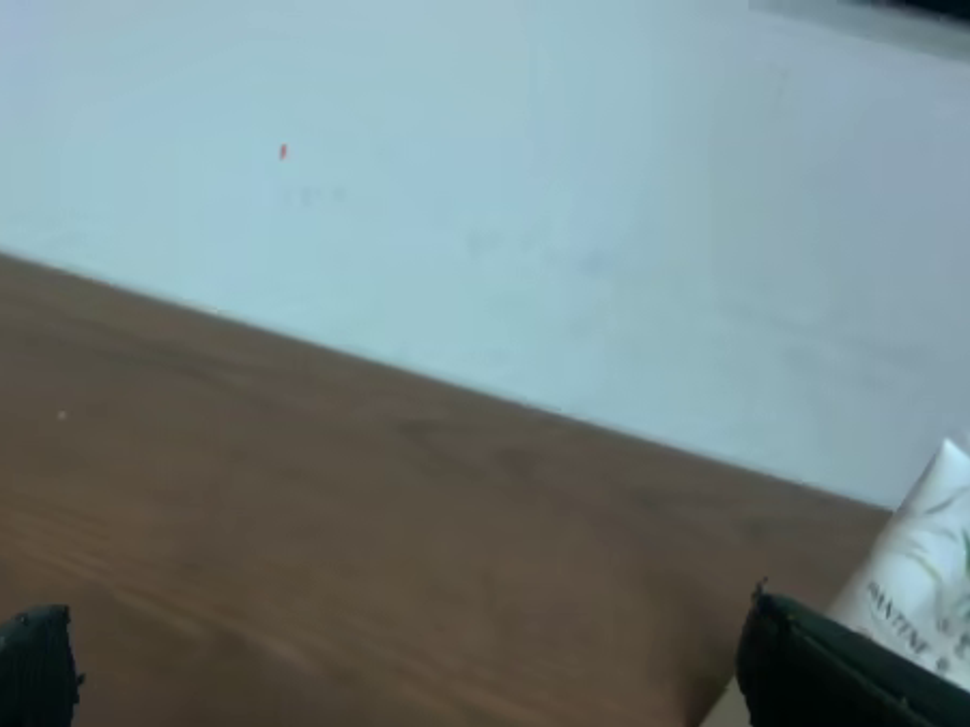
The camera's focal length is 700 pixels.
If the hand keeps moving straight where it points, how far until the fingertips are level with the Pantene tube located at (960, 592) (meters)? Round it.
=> 0.12 meters
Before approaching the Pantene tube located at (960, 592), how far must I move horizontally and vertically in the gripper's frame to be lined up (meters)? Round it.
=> right 0.20 meters, down 0.10 meters
